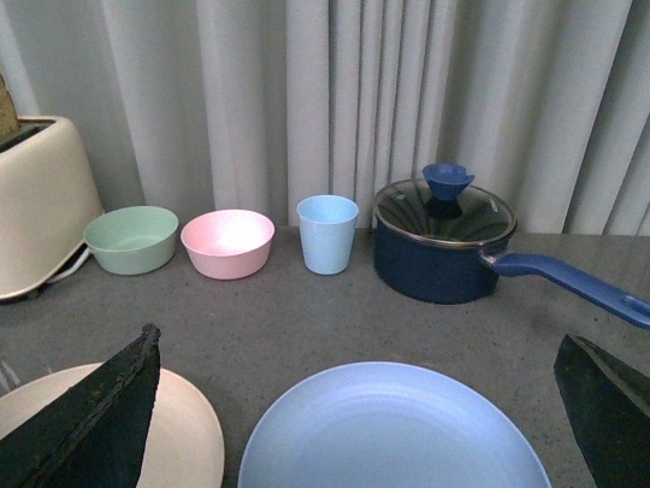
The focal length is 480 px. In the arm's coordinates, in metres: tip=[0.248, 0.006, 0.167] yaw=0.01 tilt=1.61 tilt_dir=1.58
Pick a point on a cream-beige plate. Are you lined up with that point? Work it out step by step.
Cream-beige plate: pixel (182, 475)
Spot straight below the gripper: below the picture
Gap right in the picture ≈ -0.114 m
Gap up in the picture ≈ 0.158 m
Picture right, in the arm's axes = (cos(yaw), sin(yaw)) = (cos(0.01), sin(0.01)) = (1.000, 0.010)
Picture up, in the arm's axes = (-sin(yaw), cos(yaw)) = (-0.010, 1.000)
Move = gap right × picture right + gap up × picture up = -0.114 × (1.000, 0.010) + 0.158 × (-0.010, 1.000) = (-0.116, 0.157) m
Goal = tip + move = (0.248, 0.006) + (-0.116, 0.157) = (0.132, 0.163) m
Length of the move = √((-0.116)² + 0.157²) = 0.195 m
Lined up (within 0.02 m)? 0.195 ≥ 0.02, so no
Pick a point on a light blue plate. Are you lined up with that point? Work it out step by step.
Light blue plate: pixel (377, 442)
Spot straight below the gripper: below the picture
Gap right in the picture ≈ 0.037 m
Gap up in the picture ≈ 0.193 m
Picture right, in the arm's axes = (cos(yaw), sin(yaw)) = (cos(0.01), sin(0.01)) = (1.000, 0.010)
Picture up, in the arm's axes = (-sin(yaw), cos(yaw)) = (-0.010, 1.000)
Move = gap right × picture right + gap up × picture up = 0.037 × (1.000, 0.010) + 0.193 × (-0.010, 1.000) = (0.035, 0.193) m
Goal = tip + move = (0.248, 0.006) + (0.035, 0.193) = (0.283, 0.199) m
Length of the move = √(0.035² + 0.193²) = 0.196 m
Lined up (within 0.02 m)? 0.196 ≥ 0.02, so no
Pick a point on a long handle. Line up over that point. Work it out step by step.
Long handle: pixel (633, 310)
Spot straight below the gripper: below the picture
Gap right in the picture ≈ 0.262 m
Gap up in the picture ≈ 0.255 m
Picture right, in the arm's axes = (cos(yaw), sin(yaw)) = (cos(0.01), sin(0.01)) = (1.000, 0.010)
Picture up, in the arm's axes = (-sin(yaw), cos(yaw)) = (-0.010, 1.000)
Move = gap right × picture right + gap up × picture up = 0.262 × (1.000, 0.010) + 0.255 × (-0.010, 1.000) = (0.259, 0.258) m
Goal = tip + move = (0.248, 0.006) + (0.259, 0.258) = (0.507, 0.264) m
Length of the move = √(0.259² + 0.258²) = 0.366 m
Lined up already (within 0.02 m)? 0.366 ≥ 0.02, so no
